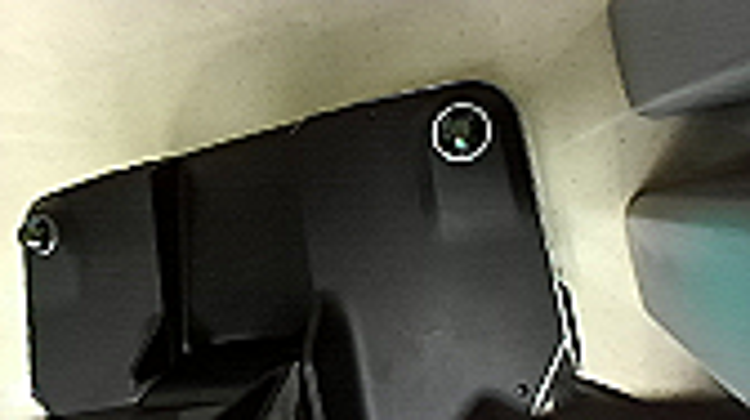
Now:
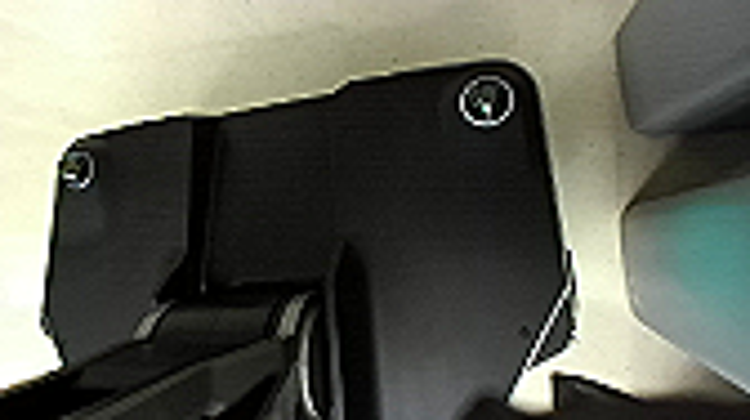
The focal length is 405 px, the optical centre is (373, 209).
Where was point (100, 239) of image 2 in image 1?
[76, 305]
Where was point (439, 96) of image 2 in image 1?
[408, 130]
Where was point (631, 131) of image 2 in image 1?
[632, 113]
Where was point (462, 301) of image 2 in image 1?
[453, 358]
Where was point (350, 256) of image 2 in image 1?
[330, 317]
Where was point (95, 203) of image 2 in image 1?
[65, 268]
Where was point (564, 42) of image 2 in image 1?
[552, 18]
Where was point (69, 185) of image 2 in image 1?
[35, 252]
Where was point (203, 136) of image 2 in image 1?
[164, 183]
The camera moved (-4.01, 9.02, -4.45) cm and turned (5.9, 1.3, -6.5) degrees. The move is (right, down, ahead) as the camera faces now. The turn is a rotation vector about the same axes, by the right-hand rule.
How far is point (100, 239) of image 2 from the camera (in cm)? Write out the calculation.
Match in image 1: (76, 305)
Lens distortion: small
Corrected for the turn = (76, 305) rotated by (-5.9, -1.3, 6.5) degrees = (42, 316)
Parallax in y = 316 - 239 = 77 px
Pixels from centre = 316 - 209 = 107 px
Depth = (focal length * move down - pixels from centre * move ahead) / parallax = (405 * 9.02 - 107 * (-4.45)) / 77 = (3653.1 - (-476.15)) / 77 = 4129.25 / 77 = 53.6 cm
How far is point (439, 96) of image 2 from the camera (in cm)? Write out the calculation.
Match in image 1: (408, 130)
Lens distortion: small
Corrected for the turn = (408, 130) rotated by (-5.9, -1.3, 6.5) degrees = (405, 176)
Parallax in y = 176 - 96 = 80 px
Pixels from centre = 176 - 209 = -33 px
Depth = (focal length * move down - pixels from centre * move ahead) / parallax = (405 * 9.02 - (-33) * (-4.45)) / 80 = (3653.1 - 146.85) / 80 = 3506.25 / 80 = 43.8 cm
